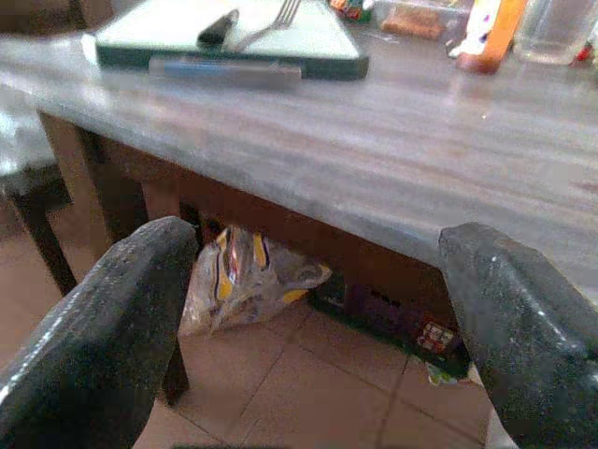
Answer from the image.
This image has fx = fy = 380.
[INFO] the spot at pixel [328, 290] vs the spot at pixel [394, 36] depth delta: 47.0 centimeters.
[INFO] more distant: the spot at pixel [550, 134] or the spot at pixel [594, 254]: The spot at pixel [550, 134].
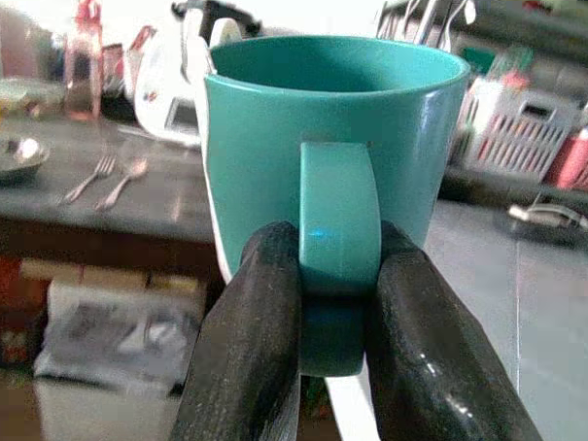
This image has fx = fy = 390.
[INFO] the spot at pixel [155, 328] vs the spot at pixel [340, 98] depth delta: 85.9 centimeters.
[INFO] more distant: the spot at pixel [245, 49] or the spot at pixel [449, 94]: The spot at pixel [245, 49].
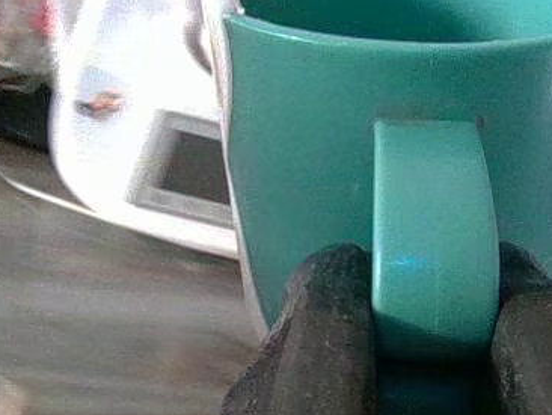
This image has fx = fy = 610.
[INFO] the spot at pixel [267, 29] vs the spot at pixel [518, 302] depth delta: 2.7 centimeters.
[INFO] more distant: the spot at pixel [189, 73] or the spot at pixel [104, 347]: The spot at pixel [189, 73].
